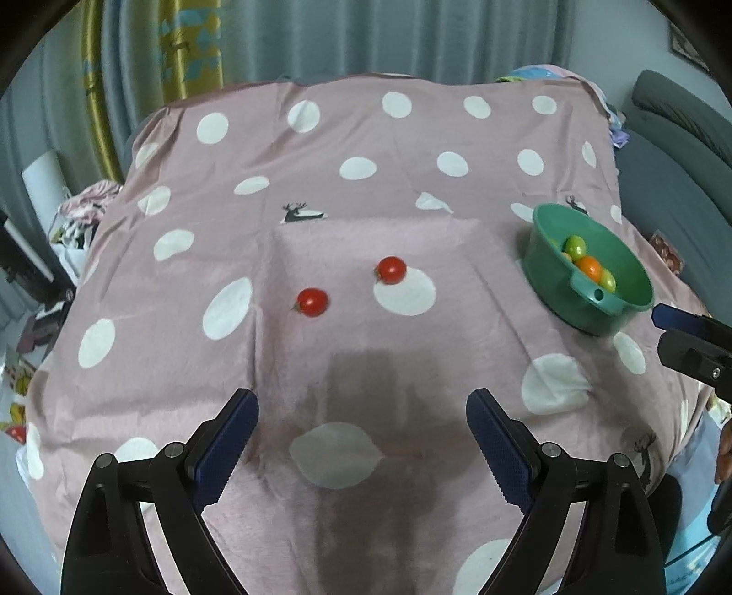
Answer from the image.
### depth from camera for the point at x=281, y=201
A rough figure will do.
421 mm

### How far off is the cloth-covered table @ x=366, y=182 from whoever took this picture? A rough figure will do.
462 mm

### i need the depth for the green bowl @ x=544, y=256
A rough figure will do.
265 mm

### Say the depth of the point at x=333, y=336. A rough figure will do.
262 mm

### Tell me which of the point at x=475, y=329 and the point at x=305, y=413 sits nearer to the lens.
the point at x=305, y=413

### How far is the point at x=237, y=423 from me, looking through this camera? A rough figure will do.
87 mm

